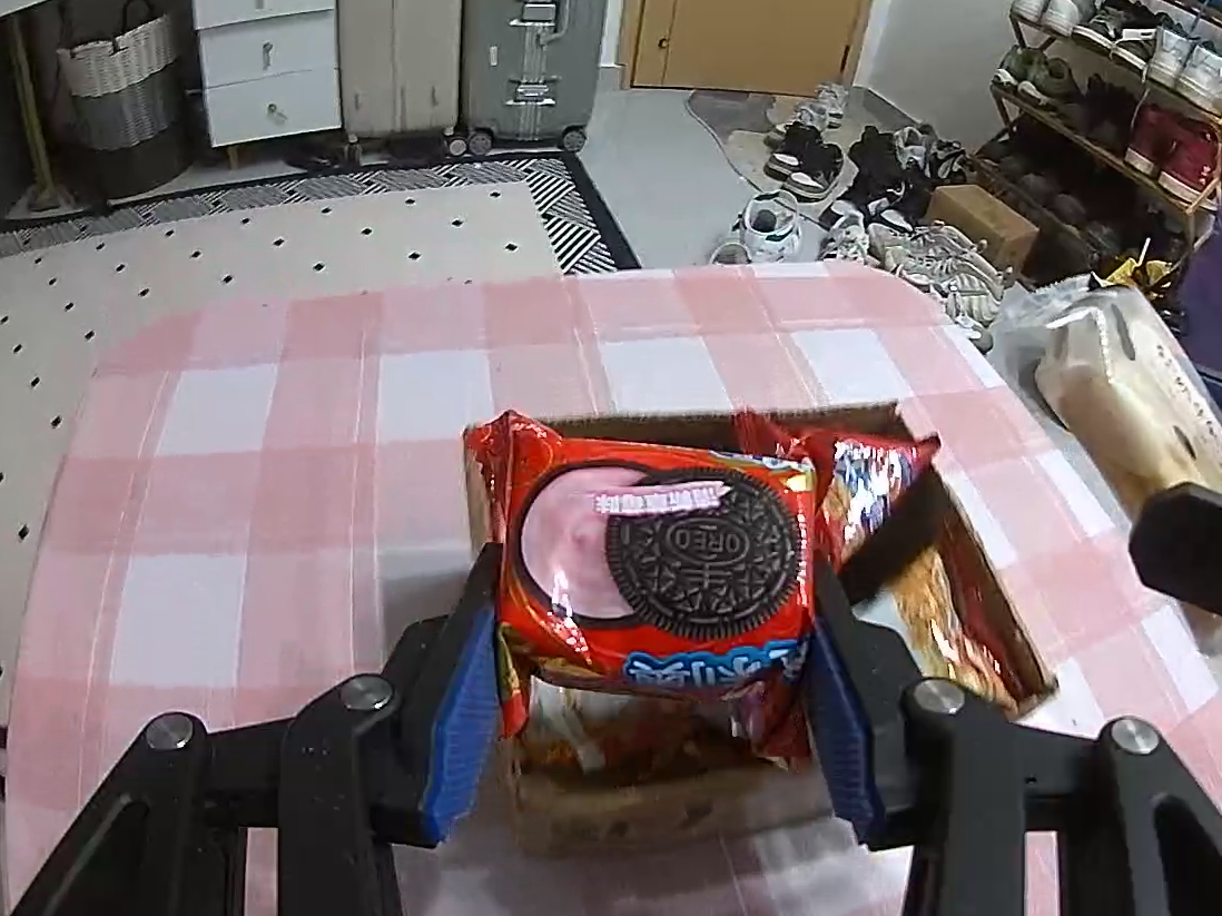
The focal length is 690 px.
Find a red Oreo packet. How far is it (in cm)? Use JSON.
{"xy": [650, 570], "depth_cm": 10.7}
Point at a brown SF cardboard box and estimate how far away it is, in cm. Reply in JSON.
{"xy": [563, 810], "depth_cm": 20.7}
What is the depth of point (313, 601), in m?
0.319
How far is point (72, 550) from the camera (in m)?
0.298
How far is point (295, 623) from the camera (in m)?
0.307
